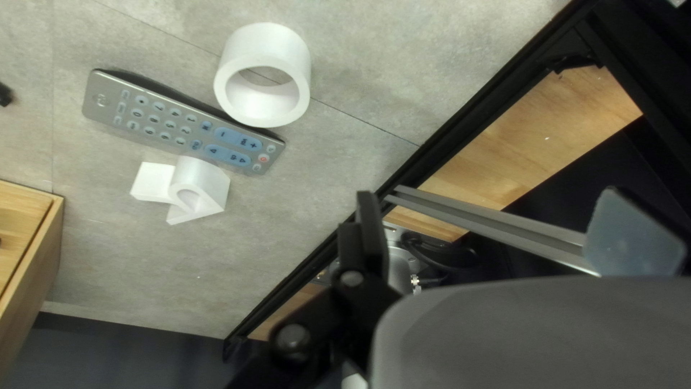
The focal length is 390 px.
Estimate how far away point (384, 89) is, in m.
0.318
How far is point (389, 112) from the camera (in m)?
0.337
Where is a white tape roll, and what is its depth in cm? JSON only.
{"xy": [262, 45], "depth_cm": 25.3}
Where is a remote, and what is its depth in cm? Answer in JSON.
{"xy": [166, 120], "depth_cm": 30.6}
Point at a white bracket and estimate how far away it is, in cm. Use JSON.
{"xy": [190, 184], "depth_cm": 34.5}
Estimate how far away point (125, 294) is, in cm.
61.1
